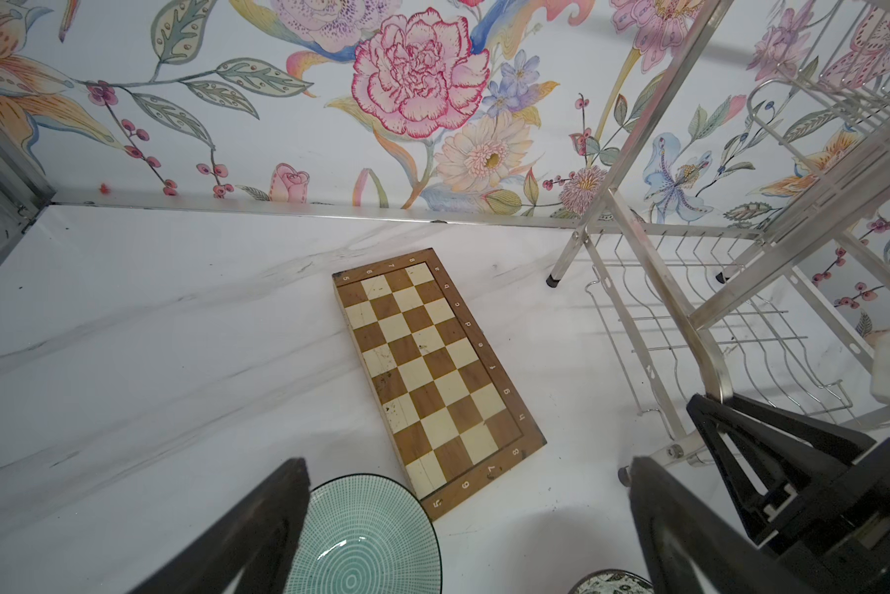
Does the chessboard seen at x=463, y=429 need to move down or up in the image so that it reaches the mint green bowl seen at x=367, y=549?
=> down
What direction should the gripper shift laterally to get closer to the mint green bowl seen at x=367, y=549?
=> left
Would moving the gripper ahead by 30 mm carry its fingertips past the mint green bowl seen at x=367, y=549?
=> Nope.
